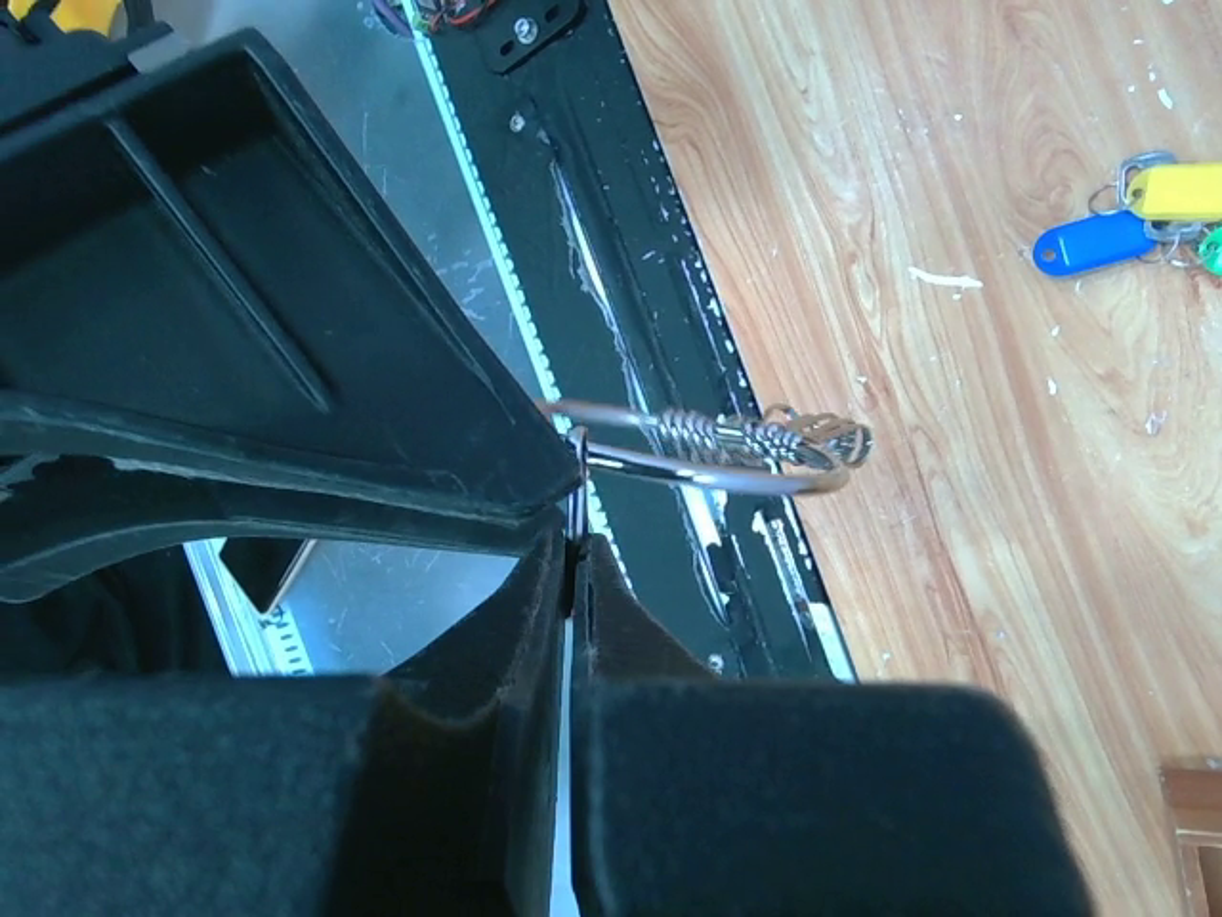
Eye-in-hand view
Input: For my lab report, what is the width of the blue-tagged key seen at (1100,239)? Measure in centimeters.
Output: 2.2 cm
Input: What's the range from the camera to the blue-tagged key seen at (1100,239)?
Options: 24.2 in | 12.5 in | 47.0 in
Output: 12.5 in
